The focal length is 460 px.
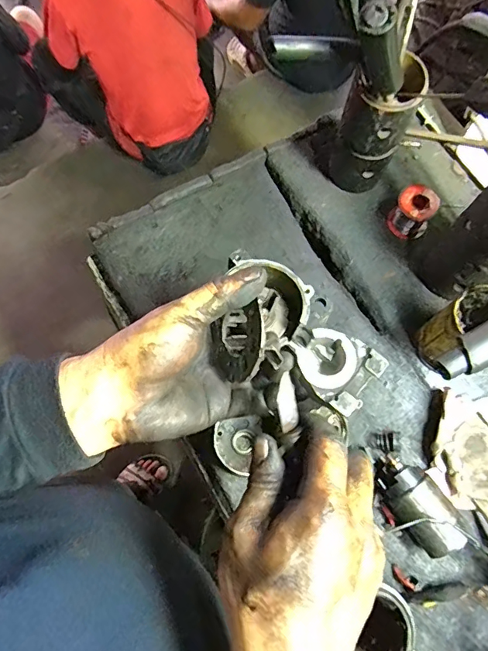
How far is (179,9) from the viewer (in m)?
1.18

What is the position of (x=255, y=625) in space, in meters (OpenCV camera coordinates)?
(0.006, 0.150, 0.228)

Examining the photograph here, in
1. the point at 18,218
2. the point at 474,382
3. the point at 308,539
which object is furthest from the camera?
the point at 18,218

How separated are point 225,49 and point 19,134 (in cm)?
83.0

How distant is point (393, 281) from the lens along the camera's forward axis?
60.8 centimetres

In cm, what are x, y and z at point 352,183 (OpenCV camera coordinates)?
(14.6, -19.2, 62.2)

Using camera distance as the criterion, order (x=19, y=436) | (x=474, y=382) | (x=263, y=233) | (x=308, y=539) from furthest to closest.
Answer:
(x=263, y=233)
(x=474, y=382)
(x=19, y=436)
(x=308, y=539)

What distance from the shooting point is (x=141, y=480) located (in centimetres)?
118.1

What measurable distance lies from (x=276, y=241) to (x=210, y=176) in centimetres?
12.9

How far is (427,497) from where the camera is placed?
48.3 centimetres

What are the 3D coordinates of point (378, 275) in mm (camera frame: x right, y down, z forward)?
(180, -66, 615)

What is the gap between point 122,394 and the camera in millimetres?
278

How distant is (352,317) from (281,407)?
336 mm

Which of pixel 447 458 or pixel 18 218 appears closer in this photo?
pixel 447 458

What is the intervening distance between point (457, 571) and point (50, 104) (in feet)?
5.87

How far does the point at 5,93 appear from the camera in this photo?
5.041 feet

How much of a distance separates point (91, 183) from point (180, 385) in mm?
1312

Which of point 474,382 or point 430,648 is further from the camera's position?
point 474,382

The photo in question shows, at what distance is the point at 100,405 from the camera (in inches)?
10.88

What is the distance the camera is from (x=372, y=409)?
56.6cm

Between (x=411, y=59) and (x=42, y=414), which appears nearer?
(x=42, y=414)

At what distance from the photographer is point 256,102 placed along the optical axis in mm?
1558

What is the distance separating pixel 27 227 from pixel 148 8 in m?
0.71
